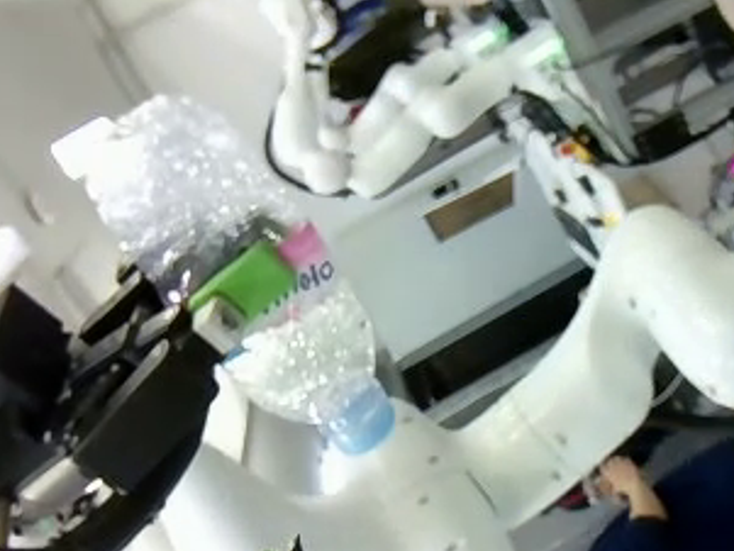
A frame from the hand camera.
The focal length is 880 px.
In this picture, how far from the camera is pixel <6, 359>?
Around 0.35 metres.

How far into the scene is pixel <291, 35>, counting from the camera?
It's roughly 2.38 metres from the lens.

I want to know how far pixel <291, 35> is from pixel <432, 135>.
Close to 0.51 metres.

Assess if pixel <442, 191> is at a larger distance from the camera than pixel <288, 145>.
yep

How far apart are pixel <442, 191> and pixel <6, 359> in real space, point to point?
About 3.77 metres, straight-line.

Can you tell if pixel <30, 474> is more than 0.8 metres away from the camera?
nope

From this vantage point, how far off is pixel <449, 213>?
I'd estimate 4.11 metres.

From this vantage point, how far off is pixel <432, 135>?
About 2.57 metres from the camera.

